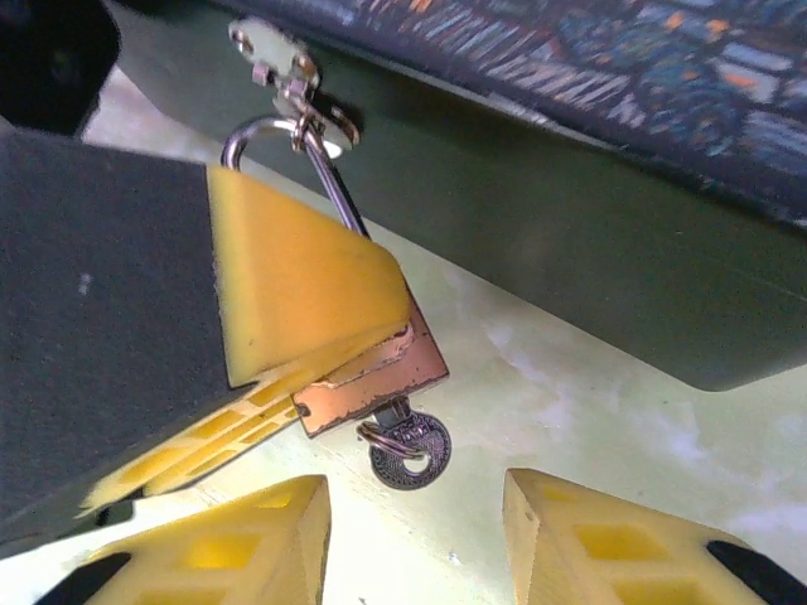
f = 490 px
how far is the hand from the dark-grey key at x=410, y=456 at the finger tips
0.7 centimeters
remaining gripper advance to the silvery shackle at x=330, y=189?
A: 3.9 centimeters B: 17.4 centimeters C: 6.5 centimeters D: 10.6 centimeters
A
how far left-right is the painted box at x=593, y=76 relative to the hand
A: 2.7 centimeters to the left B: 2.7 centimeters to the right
B
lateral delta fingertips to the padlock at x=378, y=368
0.7 centimeters to the left
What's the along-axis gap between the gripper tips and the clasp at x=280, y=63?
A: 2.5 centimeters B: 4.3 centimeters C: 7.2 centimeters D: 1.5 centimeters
B
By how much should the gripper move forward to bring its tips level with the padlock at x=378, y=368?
1.0 centimeters
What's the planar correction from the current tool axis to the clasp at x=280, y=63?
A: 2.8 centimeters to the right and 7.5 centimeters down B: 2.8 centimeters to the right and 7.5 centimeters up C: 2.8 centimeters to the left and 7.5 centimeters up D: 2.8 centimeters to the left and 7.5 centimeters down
C
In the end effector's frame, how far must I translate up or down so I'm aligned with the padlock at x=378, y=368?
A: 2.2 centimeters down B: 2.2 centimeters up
B
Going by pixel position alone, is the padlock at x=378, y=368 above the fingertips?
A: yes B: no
A
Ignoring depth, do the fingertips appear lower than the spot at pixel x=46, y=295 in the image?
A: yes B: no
A
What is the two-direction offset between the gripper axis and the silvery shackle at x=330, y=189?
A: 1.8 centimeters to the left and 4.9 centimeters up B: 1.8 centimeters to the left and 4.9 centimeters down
A
